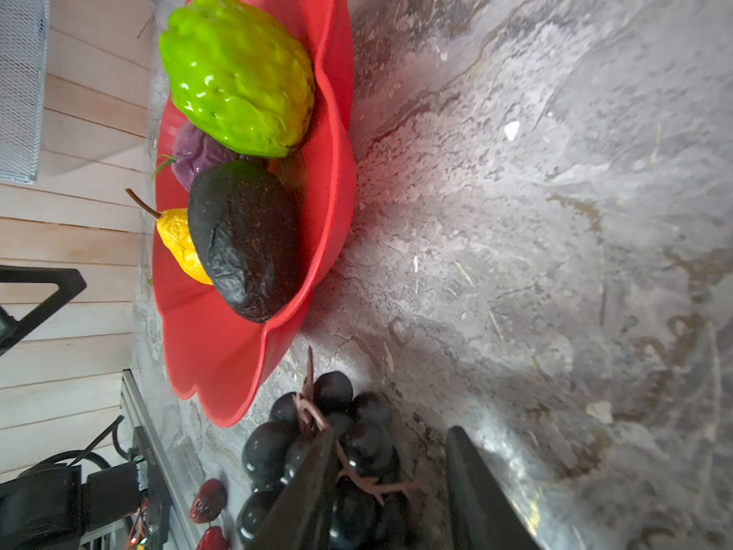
On which side of the bumpy green ball, left or right as the camera sees it, should a brace go so it doesn't tip when the gripper pushes it sideways?
1. right
2. left
2
Poking the dark avocado so it moves away from the image's vertical centre line: right or left side?
1. left
2. right
2
When the gripper slides sideways to push the dark avocado, which side of the gripper trails, left or right, from the camera's view?
1. left
2. right
2
